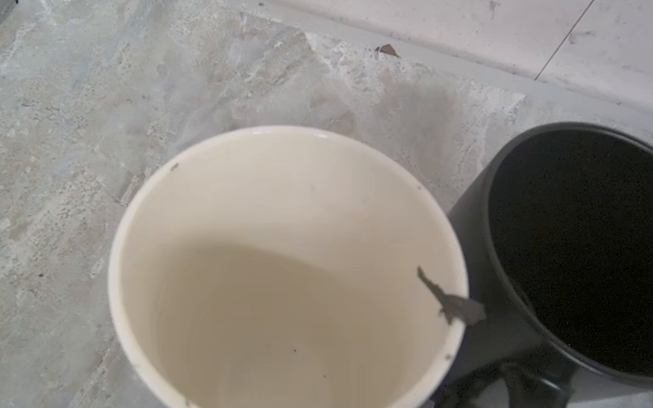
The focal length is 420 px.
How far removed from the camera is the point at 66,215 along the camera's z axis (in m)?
0.213

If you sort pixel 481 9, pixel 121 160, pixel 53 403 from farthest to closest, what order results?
pixel 481 9 > pixel 121 160 > pixel 53 403

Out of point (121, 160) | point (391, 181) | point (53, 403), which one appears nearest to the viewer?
point (391, 181)

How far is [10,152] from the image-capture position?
0.226m

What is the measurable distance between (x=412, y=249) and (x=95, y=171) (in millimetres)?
197

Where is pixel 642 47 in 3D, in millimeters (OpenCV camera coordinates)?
(199, -90, 315)

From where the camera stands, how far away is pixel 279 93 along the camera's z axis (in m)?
0.277

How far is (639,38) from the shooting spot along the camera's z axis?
1.020 ft

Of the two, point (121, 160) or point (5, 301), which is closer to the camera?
point (5, 301)

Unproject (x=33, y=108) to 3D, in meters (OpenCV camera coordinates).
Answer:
(-0.179, -0.054, 0.242)

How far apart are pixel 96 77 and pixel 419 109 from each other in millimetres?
207

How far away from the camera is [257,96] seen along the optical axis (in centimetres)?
27.3

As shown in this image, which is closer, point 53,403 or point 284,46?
point 53,403

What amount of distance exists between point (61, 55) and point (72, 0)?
0.048 meters

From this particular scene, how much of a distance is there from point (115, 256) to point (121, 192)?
156mm

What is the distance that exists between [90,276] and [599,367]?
0.210m

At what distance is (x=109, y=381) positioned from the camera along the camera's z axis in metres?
0.177

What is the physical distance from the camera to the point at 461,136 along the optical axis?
0.924 feet

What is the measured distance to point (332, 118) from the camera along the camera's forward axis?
0.897 feet

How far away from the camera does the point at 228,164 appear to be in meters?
0.117

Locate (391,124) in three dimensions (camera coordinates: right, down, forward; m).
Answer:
(0.038, -0.044, 0.278)

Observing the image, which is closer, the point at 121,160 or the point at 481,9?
the point at 121,160

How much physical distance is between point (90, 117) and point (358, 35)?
19.5cm
